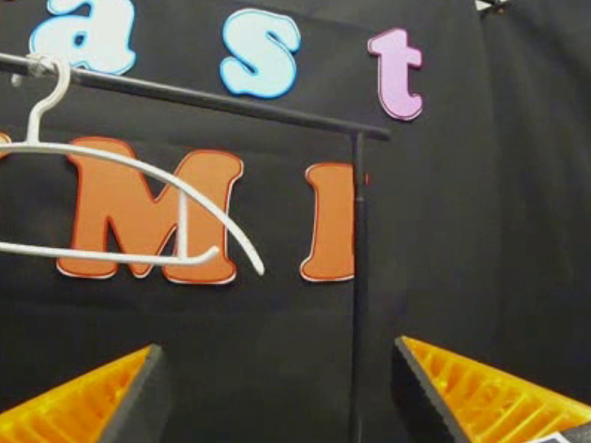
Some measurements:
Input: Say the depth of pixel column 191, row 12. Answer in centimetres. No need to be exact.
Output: 103
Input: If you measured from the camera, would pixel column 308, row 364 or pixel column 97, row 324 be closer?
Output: pixel column 97, row 324
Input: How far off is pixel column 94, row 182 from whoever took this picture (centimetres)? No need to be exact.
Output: 97
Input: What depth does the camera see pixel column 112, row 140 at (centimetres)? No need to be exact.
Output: 98
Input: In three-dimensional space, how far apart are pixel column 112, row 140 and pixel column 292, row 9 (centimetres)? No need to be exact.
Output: 62
